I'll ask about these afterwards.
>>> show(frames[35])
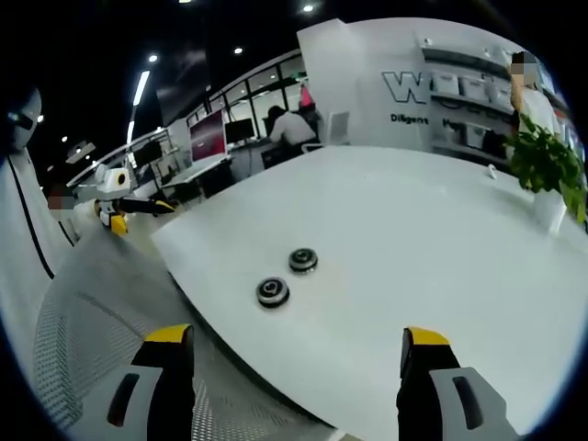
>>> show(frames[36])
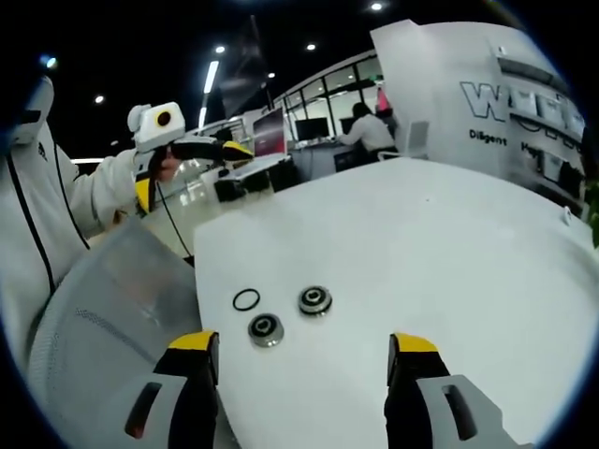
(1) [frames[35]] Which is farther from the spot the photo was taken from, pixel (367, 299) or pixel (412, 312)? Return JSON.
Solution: {"answer": "pixel (367, 299)"}
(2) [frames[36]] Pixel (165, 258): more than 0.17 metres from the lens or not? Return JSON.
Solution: {"answer": true}
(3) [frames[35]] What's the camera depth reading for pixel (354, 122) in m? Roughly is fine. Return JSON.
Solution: {"answer_m": 2.14}
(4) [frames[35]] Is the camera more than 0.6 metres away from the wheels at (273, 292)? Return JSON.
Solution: {"answer": false}
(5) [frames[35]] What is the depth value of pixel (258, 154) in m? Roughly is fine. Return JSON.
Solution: {"answer_m": 2.18}
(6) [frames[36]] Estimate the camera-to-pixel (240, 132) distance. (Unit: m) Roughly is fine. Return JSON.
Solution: {"answer_m": 4.64}
